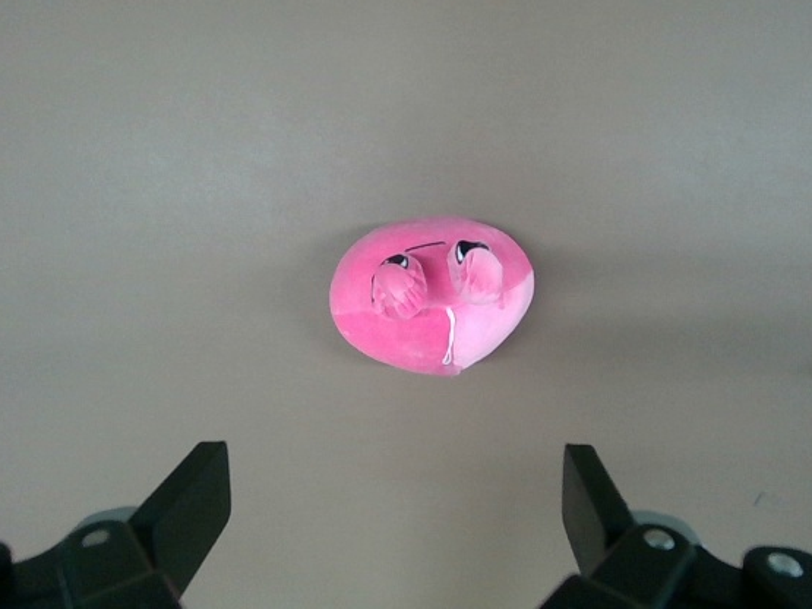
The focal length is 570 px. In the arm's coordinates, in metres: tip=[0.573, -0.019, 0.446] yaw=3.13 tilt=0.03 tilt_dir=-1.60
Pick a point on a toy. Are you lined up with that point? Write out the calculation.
Toy: pixel (429, 293)
Spot straight below the gripper: (419, 319)
Gap right in the picture ≈ 0.008 m
Gap up in the picture ≈ 0.022 m
Picture right, in the arm's axes = (cos(yaw), sin(yaw)) = (cos(3.13), sin(3.13)) = (-1.000, 0.012)
Picture up, in the arm's axes = (-sin(yaw), cos(yaw)) = (-0.012, -1.000)
Move = gap right × picture right + gap up × picture up = 0.008 × (-1.000, 0.012) + 0.022 × (-0.012, -1.000) = (-0.008, -0.022) m
Goal = tip + move = (0.573, -0.019) + (-0.008, -0.022) = (0.565, -0.041) m
Length of the move = √((-0.008)² + (-0.022)²) = 0.023 m
Lined up (within 0.02 m)? 0.023 ≥ 0.02, so no
